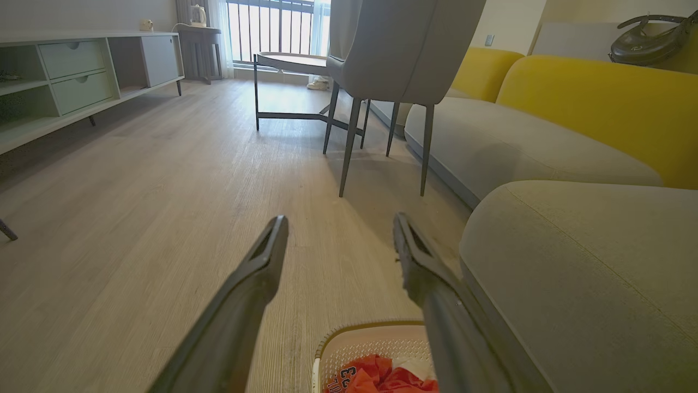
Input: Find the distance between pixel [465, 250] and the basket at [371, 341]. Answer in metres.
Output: It comes to 0.4 m.
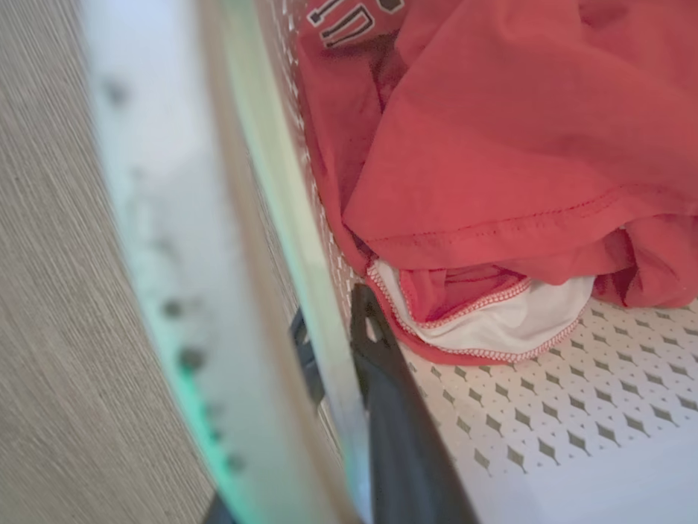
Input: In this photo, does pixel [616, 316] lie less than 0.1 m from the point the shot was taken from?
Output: No.
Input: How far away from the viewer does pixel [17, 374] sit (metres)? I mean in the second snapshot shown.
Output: About 0.2 m from the camera.
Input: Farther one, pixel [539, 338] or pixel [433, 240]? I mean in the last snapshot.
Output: Pixel [539, 338] is further away.
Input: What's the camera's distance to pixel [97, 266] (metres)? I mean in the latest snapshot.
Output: Approximately 0.2 m.
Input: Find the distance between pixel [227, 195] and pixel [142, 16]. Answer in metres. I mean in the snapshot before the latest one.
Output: Approximately 2.4 m.
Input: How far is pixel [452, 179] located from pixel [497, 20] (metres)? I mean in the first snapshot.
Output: Roughly 2.0 m.
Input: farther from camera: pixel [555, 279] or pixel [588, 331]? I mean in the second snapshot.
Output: Pixel [588, 331], I'd say.
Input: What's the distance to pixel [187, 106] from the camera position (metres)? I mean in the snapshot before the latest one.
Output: Its depth is about 2.2 m.
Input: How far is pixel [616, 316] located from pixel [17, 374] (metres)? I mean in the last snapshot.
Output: Roughly 0.4 m.
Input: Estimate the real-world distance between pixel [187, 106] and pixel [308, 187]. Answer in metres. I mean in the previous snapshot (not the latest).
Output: Somewhere around 1.6 m.
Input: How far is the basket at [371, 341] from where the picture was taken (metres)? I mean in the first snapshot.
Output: Somewhere near 0.5 m.
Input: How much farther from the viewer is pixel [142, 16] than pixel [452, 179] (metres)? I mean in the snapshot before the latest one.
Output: Pixel [142, 16] is 1.1 m farther back.
